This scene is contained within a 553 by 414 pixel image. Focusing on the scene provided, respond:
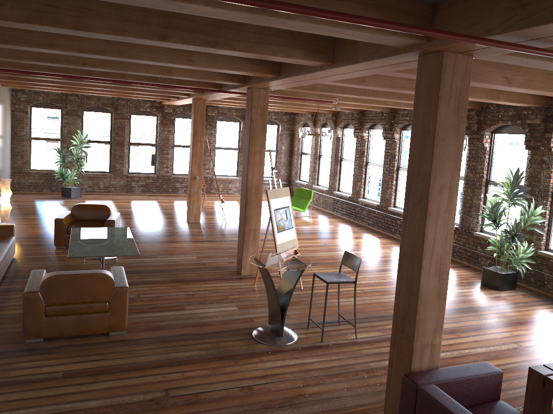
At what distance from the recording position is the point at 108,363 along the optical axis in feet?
15.6

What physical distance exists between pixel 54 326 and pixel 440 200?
416 cm

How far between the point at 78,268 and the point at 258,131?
144 inches

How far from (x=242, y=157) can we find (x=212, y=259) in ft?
29.3

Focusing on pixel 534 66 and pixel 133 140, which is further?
pixel 133 140

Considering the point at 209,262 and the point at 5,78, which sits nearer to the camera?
the point at 209,262

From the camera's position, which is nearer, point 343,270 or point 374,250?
point 343,270

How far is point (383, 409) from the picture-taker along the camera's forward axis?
428 cm

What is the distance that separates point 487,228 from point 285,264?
18.8 feet

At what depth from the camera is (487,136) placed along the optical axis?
9.34 metres

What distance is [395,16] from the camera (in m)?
3.36

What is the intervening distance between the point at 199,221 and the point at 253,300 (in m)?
5.57

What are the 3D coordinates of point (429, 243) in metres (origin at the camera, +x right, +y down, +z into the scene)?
(1.19, 0.46, 3.72)

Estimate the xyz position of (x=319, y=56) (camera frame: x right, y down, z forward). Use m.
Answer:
(0.43, -1.28, 4.78)

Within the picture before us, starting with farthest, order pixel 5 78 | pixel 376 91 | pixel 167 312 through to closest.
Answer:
1. pixel 5 78
2. pixel 376 91
3. pixel 167 312

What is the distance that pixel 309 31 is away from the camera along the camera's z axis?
11.1 feet

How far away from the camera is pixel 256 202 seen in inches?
310

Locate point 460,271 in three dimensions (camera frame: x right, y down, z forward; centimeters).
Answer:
(350, 166, 909)

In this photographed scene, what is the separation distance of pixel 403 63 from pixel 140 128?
13155 millimetres

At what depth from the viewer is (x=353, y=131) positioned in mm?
13822

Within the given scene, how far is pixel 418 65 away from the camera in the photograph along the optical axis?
12.5ft

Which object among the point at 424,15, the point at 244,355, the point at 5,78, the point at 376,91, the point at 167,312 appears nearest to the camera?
the point at 424,15

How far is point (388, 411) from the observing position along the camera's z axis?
4069 millimetres
